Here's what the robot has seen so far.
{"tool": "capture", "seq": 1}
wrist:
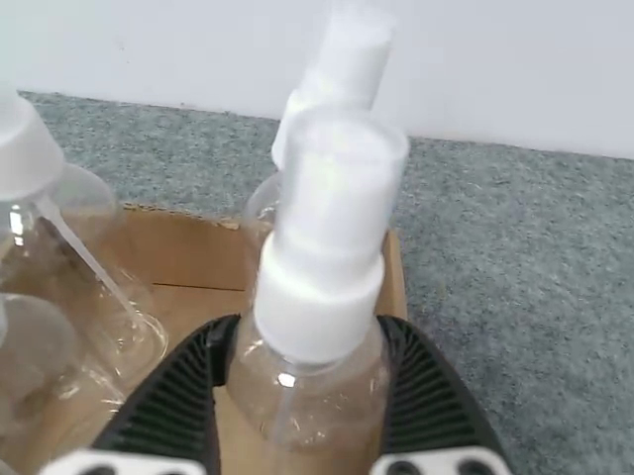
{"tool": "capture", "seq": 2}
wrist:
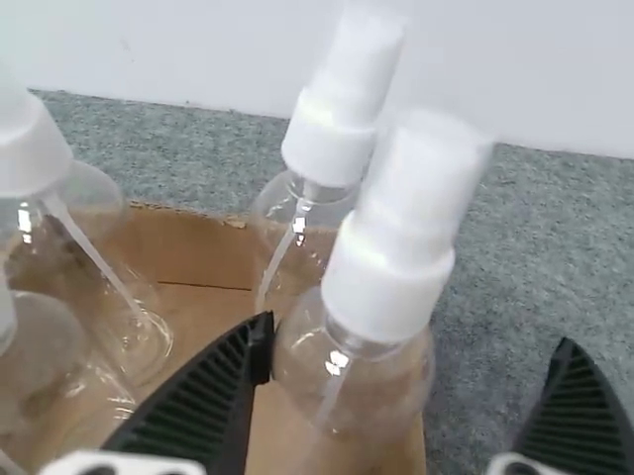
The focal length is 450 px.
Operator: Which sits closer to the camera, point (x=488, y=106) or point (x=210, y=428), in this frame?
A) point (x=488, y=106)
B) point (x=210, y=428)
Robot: B) point (x=210, y=428)
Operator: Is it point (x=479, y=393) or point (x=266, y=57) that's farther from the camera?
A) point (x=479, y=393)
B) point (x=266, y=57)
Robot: B) point (x=266, y=57)
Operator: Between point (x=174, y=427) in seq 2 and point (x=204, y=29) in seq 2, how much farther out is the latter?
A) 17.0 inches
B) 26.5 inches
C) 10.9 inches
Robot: C) 10.9 inches
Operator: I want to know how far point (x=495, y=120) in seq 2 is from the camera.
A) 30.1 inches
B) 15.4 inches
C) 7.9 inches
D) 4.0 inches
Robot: B) 15.4 inches
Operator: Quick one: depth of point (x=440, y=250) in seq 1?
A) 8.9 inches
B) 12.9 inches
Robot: B) 12.9 inches
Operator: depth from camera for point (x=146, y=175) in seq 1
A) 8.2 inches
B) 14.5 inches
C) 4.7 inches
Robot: B) 14.5 inches
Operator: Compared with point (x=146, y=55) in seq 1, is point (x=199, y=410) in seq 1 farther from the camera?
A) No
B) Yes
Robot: A) No
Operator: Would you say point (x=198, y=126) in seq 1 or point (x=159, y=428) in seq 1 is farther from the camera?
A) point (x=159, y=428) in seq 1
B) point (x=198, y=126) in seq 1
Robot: B) point (x=198, y=126) in seq 1
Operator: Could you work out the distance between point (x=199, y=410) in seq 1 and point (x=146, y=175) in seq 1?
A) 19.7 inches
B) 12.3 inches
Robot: B) 12.3 inches
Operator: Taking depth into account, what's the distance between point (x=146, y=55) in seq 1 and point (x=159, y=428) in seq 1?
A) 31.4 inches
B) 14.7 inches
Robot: B) 14.7 inches
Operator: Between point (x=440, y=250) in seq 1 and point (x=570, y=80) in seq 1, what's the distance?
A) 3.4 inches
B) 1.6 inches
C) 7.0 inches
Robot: C) 7.0 inches
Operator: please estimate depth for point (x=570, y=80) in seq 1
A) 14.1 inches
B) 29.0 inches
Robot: A) 14.1 inches
